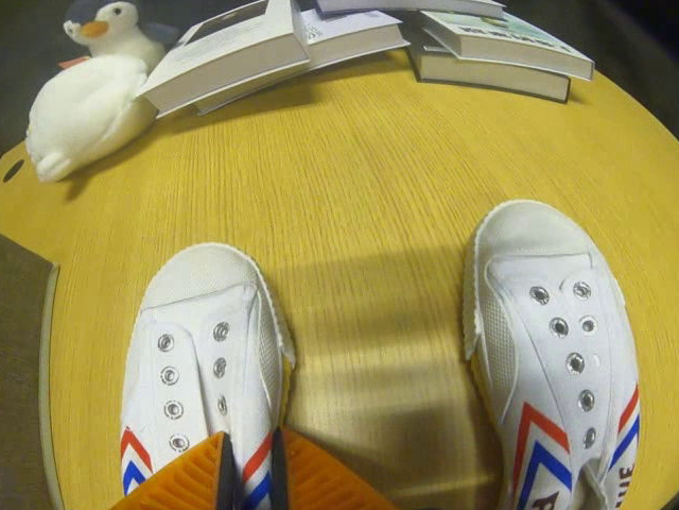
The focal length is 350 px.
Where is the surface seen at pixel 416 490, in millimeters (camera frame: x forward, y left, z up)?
(141, -51, -136)

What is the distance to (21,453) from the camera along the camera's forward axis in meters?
0.127

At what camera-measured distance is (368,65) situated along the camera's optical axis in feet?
1.068

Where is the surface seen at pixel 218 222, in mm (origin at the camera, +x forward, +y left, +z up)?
(244, 87, 29)

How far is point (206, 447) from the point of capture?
0.353ft

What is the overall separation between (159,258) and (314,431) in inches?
7.08

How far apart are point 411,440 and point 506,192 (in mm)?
189

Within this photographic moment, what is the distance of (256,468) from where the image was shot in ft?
0.351

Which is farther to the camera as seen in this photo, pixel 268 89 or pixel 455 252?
pixel 268 89

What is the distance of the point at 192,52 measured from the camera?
0.290 meters

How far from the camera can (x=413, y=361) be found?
0.583 ft

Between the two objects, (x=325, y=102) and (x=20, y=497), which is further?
(x=325, y=102)

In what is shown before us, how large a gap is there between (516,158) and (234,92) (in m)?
0.266

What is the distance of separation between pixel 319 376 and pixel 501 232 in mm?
131

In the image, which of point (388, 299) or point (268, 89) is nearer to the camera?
point (388, 299)

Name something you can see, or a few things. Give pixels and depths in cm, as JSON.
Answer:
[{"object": "desk", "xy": [369, 182], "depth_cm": 24.1}]

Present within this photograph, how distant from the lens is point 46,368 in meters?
0.191

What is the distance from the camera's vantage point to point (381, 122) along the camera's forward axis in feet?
0.891
